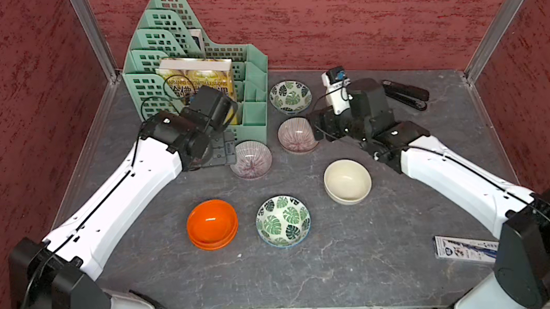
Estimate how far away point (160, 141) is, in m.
0.523
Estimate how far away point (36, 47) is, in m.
0.883
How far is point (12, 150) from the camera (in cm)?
80.0
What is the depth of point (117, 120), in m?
1.114
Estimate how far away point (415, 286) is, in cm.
82.4
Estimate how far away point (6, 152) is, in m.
0.782
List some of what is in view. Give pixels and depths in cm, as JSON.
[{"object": "black stapler", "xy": [414, 97], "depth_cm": 112.7}]
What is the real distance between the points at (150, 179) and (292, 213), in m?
0.489
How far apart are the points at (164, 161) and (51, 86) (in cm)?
61.4
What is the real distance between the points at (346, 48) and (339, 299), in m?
0.725
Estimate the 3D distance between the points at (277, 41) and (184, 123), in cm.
68.9
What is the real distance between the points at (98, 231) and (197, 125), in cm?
18.8
